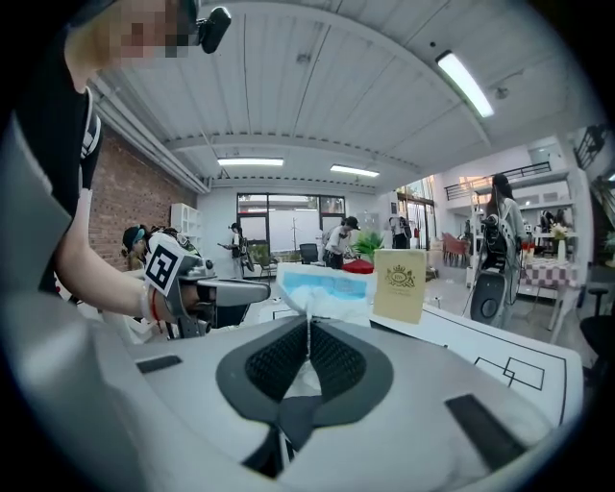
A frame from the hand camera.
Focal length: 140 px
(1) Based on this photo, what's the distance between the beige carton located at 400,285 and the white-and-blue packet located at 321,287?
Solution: The real-world distance between the beige carton located at 400,285 and the white-and-blue packet located at 321,287 is approximately 0.40 m.
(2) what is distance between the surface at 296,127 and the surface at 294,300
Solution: Measured point to point, the surface at 296,127 and the surface at 294,300 are 2.75 m apart.
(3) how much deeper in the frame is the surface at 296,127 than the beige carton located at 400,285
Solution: The difference in camera distance, the surface at 296,127 minus the beige carton located at 400,285, is 1.66 m.
